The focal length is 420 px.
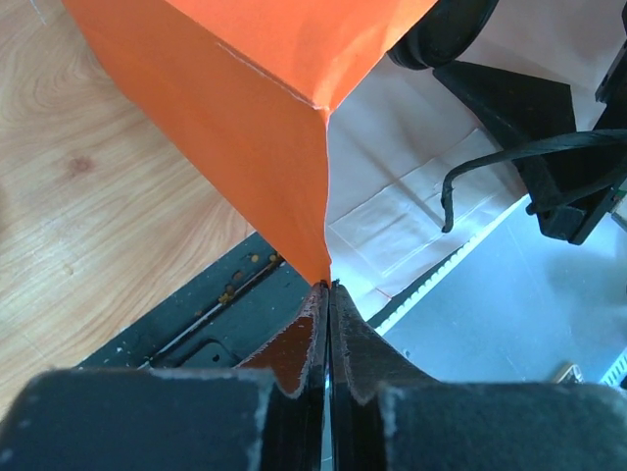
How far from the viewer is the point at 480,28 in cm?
23.5

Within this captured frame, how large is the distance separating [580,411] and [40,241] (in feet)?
1.132

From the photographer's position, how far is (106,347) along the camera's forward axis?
0.341 metres

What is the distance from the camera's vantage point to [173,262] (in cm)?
34.2

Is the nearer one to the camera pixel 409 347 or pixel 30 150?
pixel 30 150

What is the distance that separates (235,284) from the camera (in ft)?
1.257

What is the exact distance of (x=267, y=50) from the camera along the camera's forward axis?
0.103 metres

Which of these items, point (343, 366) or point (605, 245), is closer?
point (343, 366)

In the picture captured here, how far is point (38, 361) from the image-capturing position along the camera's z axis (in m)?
0.311

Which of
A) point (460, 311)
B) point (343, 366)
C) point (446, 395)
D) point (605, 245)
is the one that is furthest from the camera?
point (605, 245)

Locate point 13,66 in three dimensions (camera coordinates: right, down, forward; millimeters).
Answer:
(-197, -111, 286)

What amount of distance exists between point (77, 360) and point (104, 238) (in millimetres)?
93

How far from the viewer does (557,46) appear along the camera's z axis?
23.4cm

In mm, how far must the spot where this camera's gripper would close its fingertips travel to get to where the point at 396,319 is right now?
307

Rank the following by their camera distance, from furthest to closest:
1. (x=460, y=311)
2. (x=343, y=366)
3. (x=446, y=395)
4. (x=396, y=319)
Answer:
(x=460, y=311)
(x=396, y=319)
(x=343, y=366)
(x=446, y=395)

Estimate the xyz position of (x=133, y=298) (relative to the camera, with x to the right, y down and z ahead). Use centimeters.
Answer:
(-13.9, 4.9, 33.3)

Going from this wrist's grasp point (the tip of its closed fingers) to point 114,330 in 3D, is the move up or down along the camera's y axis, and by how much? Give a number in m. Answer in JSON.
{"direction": "down", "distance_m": 0.053}

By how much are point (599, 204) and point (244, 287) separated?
0.285 meters

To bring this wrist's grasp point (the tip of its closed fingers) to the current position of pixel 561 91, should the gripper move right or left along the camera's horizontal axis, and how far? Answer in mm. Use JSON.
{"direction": "right", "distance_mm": 130}

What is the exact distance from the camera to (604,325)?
598 millimetres

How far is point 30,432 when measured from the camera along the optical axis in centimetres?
3.1

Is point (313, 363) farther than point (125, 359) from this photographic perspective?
No

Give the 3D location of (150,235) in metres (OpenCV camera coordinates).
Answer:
(-0.126, 0.000, 0.333)

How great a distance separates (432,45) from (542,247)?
39.6 centimetres

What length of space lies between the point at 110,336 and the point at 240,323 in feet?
0.332

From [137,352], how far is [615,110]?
1.184 feet

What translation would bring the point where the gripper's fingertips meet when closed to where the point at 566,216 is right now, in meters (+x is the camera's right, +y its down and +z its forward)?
(0.105, -0.027, 0.029)
